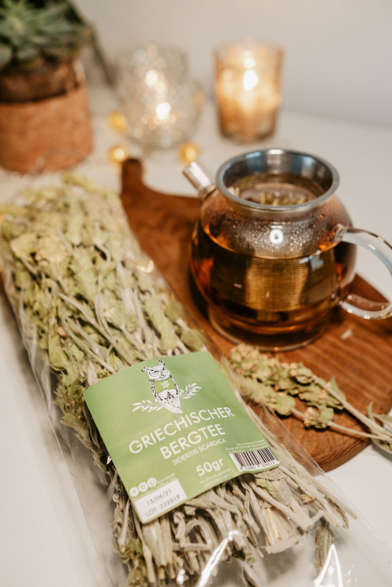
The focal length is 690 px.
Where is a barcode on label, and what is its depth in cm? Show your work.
Location: (254, 460)
Edges: (233, 461), (276, 458)
Size in the image = √((276 - 233)² + (461 - 458)²) = 43 px
True size ≈ 2.0 cm
Distance from the camera = focal length · true size / size in the image = 690 · 2.0 / 43 = 32.1 cm
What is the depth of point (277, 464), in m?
0.316
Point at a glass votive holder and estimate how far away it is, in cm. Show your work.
Location: (158, 96)
Edges: (147, 45), (170, 146)
Size in the image = √((170 - 147)² + (146 - 45)²) = 104 px
True size ≈ 9.7 cm
Distance from the camera = focal length · true size / size in the image = 690 · 9.7 / 104 = 64.4 cm
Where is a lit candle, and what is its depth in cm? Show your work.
Location: (248, 90)
Edges: (247, 139), (248, 45)
Size in the image = √((248 - 247)² + (139 - 45)²) = 94 px
True size ≈ 8.5 cm
Distance from the camera = focal length · true size / size in the image = 690 · 8.5 / 94 = 62.4 cm
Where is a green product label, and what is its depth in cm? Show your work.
Location: (176, 431)
Edges: (84, 393), (276, 465)
Size in the image = √((276 - 84)² + (465 - 393)²) = 205 px
True size ≈ 9.4 cm
Distance from the camera = focal length · true size / size in the image = 690 · 9.4 / 205 = 31.6 cm
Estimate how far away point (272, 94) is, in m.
0.619
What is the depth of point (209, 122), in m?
0.725
